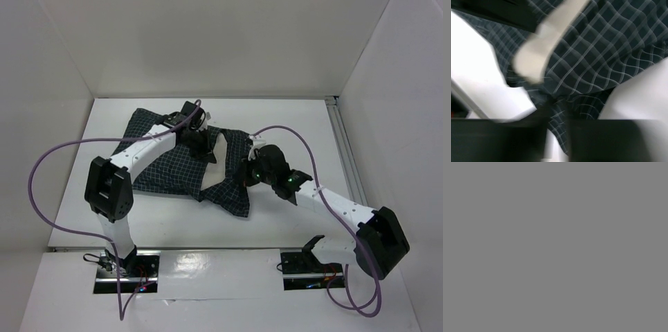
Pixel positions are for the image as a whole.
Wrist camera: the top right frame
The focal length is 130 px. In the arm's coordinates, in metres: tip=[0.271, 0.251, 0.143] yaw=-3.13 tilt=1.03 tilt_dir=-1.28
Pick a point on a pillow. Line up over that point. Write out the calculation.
Pillow: pixel (539, 50)
Going straight down, the gripper lands at: (585, 95)
Offset right in the image: about -0.048 m
Offset up in the image: about 0.070 m
Image right, in the arm's axes = (cos(yaw), sin(yaw)) = (cos(-3.13), sin(-3.13)) = (-1.000, -0.012)
Image up, in the arm's axes = (-sin(yaw), cos(yaw)) = (0.012, -1.000)
Move = offset right * image right + offset up * image up = -0.048 * (-1.000, -0.012) + 0.070 * (0.012, -1.000) = (0.049, -0.069) m
New position = tip + move = (0.271, 0.251) + (0.049, -0.069) = (0.320, 0.182) m
Length of the move = sqrt(0.049^2 + (-0.069)^2) = 0.085 m
Lined up to begin with (within 0.02 m)? 0.085 >= 0.02, so no
